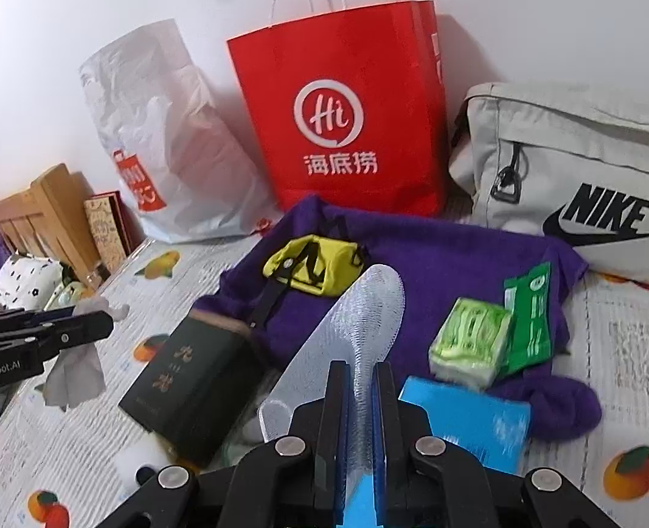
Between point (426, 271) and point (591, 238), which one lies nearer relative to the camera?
point (591, 238)

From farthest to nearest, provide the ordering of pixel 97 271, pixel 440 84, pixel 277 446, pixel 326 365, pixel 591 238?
pixel 97 271, pixel 440 84, pixel 591 238, pixel 326 365, pixel 277 446

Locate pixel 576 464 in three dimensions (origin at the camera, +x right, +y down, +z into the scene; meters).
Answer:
(0.180, 0.147, 0.198)

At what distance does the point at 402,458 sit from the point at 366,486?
0.151m

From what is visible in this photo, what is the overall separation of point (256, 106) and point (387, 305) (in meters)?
0.383

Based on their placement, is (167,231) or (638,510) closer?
(638,510)

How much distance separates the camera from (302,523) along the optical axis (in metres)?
0.059

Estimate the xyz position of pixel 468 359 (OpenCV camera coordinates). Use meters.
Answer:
(0.112, 0.075, 0.273)

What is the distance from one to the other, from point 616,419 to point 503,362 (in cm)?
11.2

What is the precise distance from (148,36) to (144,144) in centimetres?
14.1

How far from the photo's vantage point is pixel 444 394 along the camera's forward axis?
22.2 centimetres

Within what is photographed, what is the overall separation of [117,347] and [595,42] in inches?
28.57

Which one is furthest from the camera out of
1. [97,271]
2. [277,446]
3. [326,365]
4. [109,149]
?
[97,271]

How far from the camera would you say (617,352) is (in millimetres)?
255

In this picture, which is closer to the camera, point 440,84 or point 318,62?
point 318,62

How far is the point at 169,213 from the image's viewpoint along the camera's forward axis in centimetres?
50.0

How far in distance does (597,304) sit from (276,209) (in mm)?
449

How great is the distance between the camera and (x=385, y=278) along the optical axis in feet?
0.512

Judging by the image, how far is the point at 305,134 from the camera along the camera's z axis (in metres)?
0.441

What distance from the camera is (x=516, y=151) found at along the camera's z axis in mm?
335

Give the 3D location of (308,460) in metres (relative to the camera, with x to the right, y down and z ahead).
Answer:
(-0.004, 0.040, 0.069)

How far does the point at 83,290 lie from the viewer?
3.316ft

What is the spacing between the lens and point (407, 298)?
372 mm
